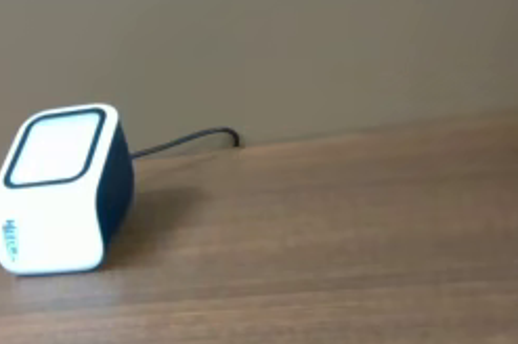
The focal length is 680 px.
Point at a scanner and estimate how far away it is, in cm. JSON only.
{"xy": [57, 189], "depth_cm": 49.3}
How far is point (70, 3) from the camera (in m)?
0.606
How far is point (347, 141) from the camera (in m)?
0.613
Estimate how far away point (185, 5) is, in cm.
59.5
